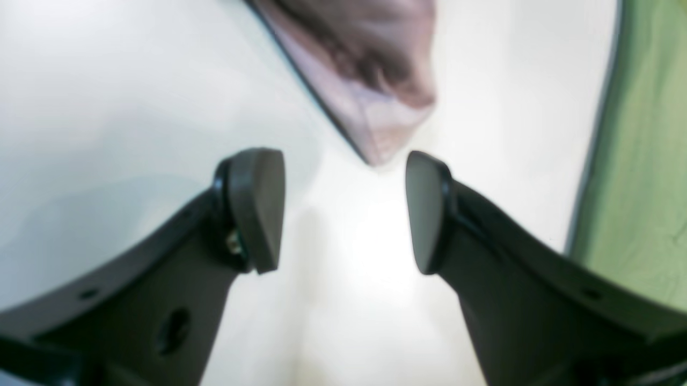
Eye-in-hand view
farther from camera (pixel (128, 99) vs pixel (662, 249)): Pixel (662, 249).
nearest pick (pixel (100, 97), pixel (260, 16)): Pixel (100, 97).
estimated depth of pixel (480, 171): 18.4 centimetres.
distance from camera to pixel (581, 64): 20.8 centimetres.
sensor-to-pixel (305, 172) distance: 15.0 centimetres.
